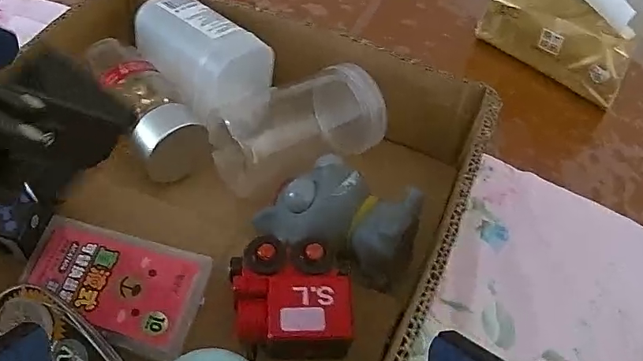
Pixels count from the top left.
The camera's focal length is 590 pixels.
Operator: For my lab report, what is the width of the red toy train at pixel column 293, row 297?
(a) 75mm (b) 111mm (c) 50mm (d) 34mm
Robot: c
